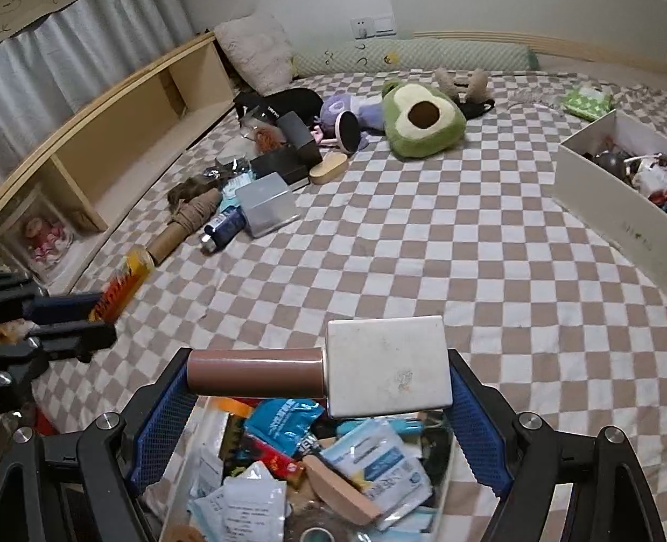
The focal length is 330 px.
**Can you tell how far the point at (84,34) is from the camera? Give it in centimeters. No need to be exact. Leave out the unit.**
67

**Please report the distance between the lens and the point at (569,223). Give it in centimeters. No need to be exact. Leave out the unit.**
45

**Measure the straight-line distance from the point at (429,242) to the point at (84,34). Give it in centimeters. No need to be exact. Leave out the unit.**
127

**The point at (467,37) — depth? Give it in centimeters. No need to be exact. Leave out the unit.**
94

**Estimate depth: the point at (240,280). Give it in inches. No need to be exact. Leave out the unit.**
21

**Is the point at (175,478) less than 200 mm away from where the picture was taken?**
No

